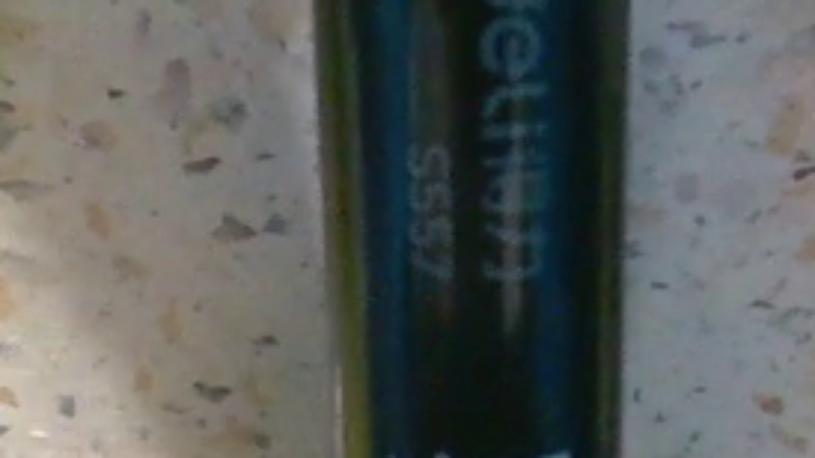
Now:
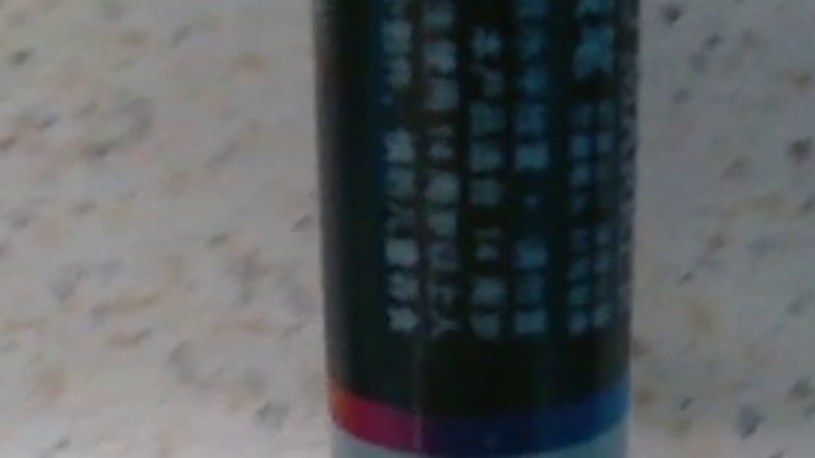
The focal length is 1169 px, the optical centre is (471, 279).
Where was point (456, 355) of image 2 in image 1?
moved
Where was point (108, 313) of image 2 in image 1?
out of view
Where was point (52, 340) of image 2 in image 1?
out of view
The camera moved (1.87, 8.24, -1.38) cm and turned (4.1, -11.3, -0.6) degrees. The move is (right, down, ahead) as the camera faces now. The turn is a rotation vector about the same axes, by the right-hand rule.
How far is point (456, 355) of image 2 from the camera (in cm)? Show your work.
Same point in image 1: it moved, so can't triangulate
Estimated depth ≈ 5.4 cm
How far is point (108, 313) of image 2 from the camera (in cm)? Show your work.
Same point in image 1: out of view, so can't triangulate
Estimated depth ≈ 12.1 cm
